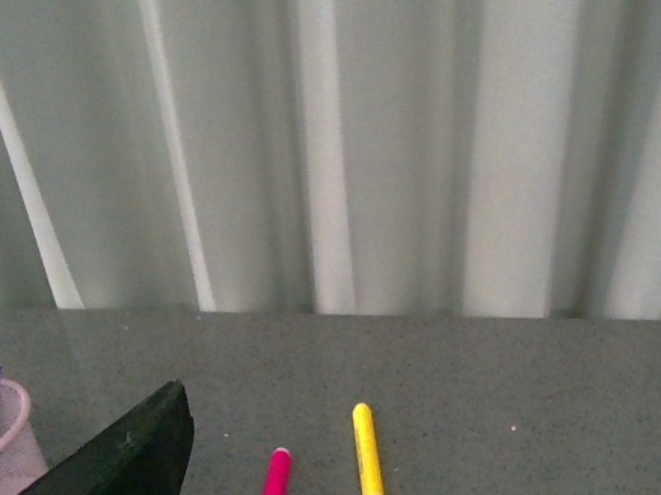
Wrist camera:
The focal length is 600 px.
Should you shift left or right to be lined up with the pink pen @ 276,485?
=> left
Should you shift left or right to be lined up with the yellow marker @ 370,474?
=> left
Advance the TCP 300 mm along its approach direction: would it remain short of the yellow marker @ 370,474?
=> No.
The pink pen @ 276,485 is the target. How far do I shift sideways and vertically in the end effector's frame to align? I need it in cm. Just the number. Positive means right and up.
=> [-8.3, -28.8]
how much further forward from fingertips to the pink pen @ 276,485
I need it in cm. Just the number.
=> 22.4
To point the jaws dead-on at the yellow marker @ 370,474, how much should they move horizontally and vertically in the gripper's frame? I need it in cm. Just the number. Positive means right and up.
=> [-1.5, -28.2]
